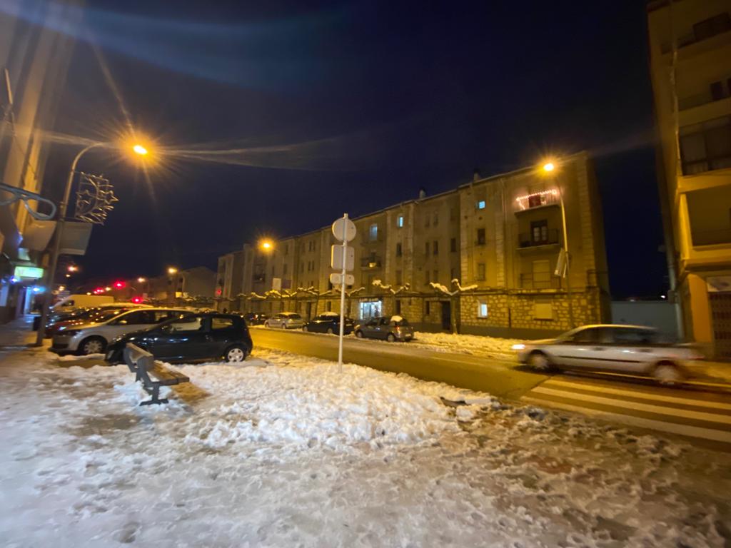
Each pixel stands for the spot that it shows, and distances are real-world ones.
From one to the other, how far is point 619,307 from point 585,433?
30.4m

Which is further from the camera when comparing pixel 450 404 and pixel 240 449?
pixel 450 404

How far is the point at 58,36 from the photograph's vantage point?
15.1m

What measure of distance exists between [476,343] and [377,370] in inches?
461

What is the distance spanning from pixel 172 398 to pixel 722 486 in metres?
7.61

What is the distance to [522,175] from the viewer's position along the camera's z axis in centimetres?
2589

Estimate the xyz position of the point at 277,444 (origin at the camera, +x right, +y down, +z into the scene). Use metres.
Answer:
(-1.10, 2.14, 4.16)

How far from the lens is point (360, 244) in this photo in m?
38.5

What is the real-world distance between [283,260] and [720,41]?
46.1 meters

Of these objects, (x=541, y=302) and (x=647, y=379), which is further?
(x=541, y=302)

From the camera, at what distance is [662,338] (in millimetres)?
9422

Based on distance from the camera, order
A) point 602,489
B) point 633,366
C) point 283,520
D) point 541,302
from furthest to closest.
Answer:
point 541,302, point 633,366, point 602,489, point 283,520

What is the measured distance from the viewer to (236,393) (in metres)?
6.40

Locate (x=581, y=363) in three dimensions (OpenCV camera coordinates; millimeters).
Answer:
(6559, 2721, 10094)

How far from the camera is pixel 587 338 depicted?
33.9 feet

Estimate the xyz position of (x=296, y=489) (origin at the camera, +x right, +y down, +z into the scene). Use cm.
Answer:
(-65, 202, 312)

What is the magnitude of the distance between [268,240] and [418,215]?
1023 inches

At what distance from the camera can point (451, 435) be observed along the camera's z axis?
4.76m

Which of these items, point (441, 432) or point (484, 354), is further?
point (484, 354)

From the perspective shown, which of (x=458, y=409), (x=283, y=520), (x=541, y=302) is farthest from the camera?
(x=541, y=302)

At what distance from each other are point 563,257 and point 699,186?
6.05 meters

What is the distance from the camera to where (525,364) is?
11781mm

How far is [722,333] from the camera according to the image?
1415 cm
